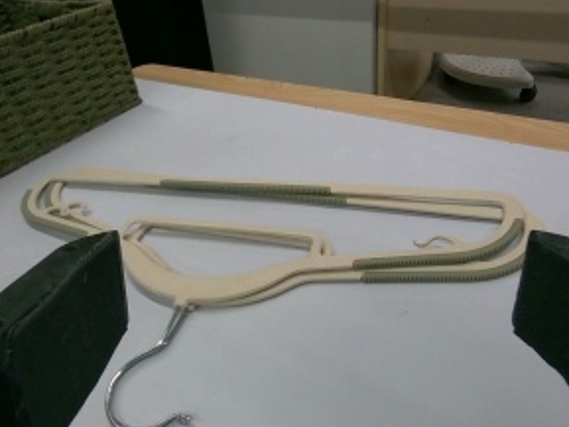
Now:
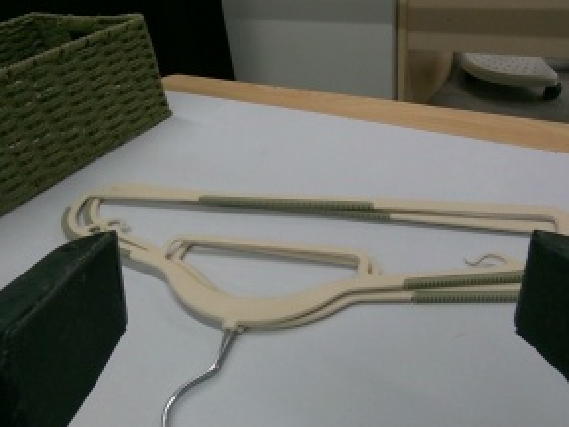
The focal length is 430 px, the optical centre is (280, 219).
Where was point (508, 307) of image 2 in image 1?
[454, 287]
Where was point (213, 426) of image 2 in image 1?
[157, 398]
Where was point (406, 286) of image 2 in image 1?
[355, 266]
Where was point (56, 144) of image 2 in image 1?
[19, 127]
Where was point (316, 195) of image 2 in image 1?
[276, 181]
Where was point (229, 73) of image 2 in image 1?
[207, 65]
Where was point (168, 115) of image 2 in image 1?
[137, 102]
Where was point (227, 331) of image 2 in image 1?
[177, 309]
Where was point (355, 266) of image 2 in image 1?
[308, 248]
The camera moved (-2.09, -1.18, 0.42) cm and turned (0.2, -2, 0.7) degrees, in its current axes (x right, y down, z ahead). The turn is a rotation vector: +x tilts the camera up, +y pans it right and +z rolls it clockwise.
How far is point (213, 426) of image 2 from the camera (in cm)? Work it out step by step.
Same point in image 1: (157, 398)
Lens distortion: small
With the camera's turn undone = (157, 398) rotated by (-0.2, 2, -0.7) degrees = (175, 399)
Parallax in x = 175 - 213 = -38 px
Pixels from centre = 175 - 280 = -105 px
Depth = (focal length · move right - pixels from centre · move ahead) / parallax = (430 · (-2.09) - (-105) · 0.42) / (-38) = (-898.7 - (-44.1)) / (-38) = -854.6 / (-38) = 22.5 cm
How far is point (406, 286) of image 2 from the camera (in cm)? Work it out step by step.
Same point in image 1: (355, 266)
Lens distortion: small
With the camera's turn undone = (355, 266) rotated by (-0.2, 2, -0.7) degrees = (371, 267)
Parallax in x = 371 - 406 = -35 px
Pixels from centre = 371 - 280 = 91 px
Depth = (focal length · move right - pixels from centre · move ahead) / parallax = (430 · (-2.09) - 91 · 0.42) / (-35) = (-898.7 - 38.22) / (-35) = -936.92 / (-35) = 26.8 cm
